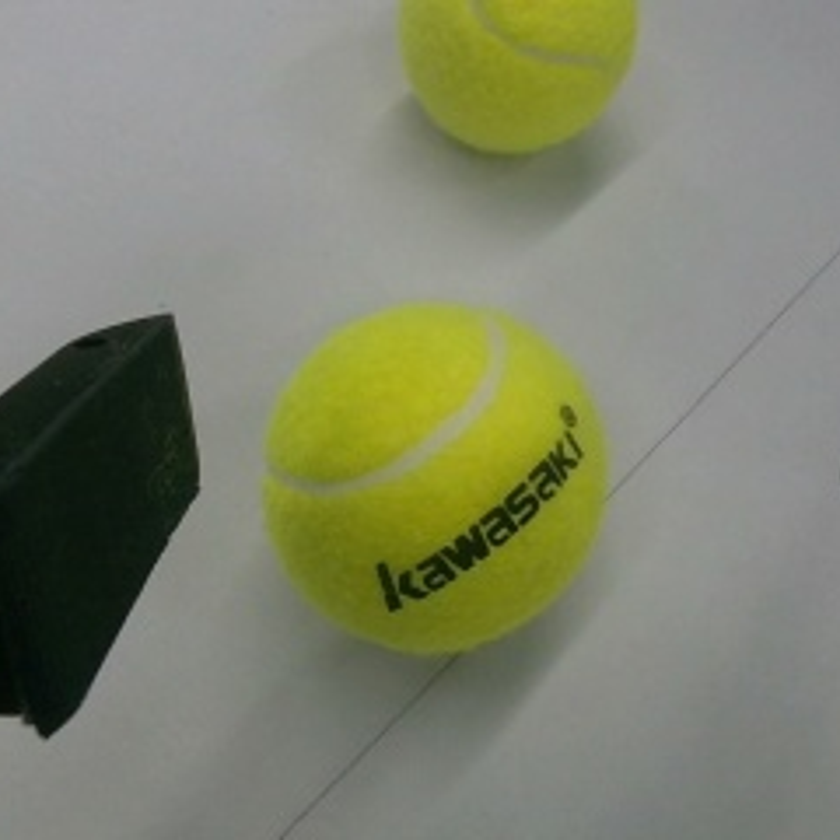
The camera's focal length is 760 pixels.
1. Looking at the picture, what's the actual width of the tennis ball @ (432, 484)? In m, please.
0.059 meters
